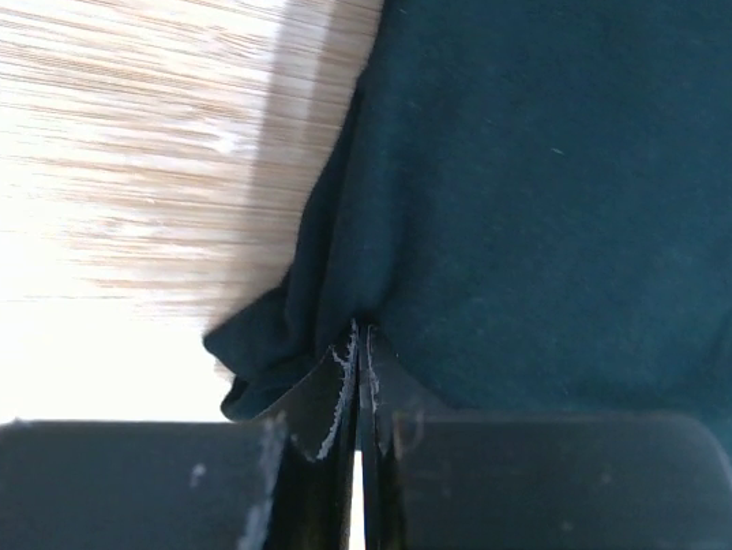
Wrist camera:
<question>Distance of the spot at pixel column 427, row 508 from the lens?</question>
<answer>Depth: 3.3 cm.</answer>
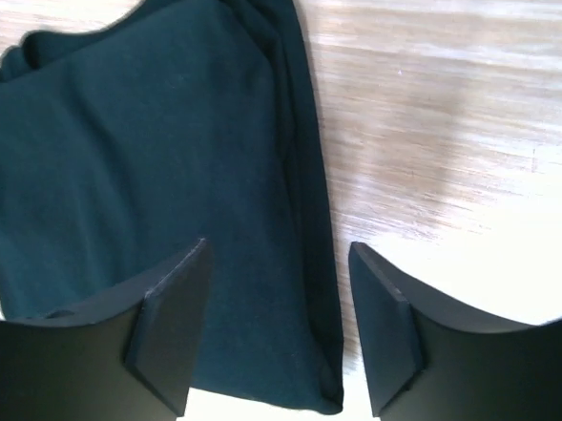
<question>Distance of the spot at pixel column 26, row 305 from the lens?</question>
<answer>Depth: 29.3 cm.</answer>
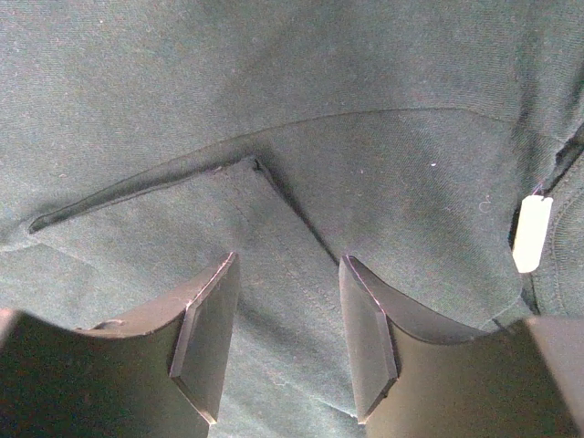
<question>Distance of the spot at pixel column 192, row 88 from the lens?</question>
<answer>Depth: 14.1 cm.</answer>
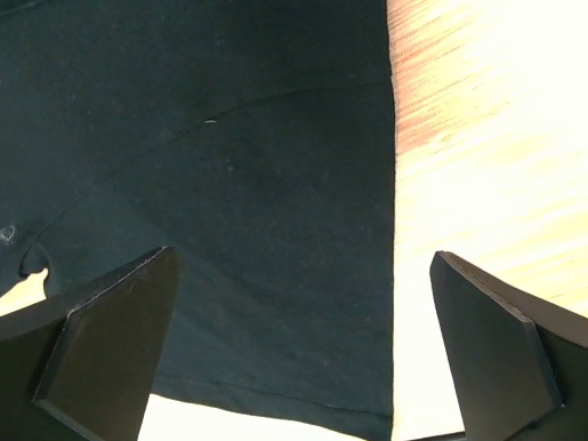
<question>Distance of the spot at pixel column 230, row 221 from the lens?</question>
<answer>Depth: 22.8 cm.</answer>
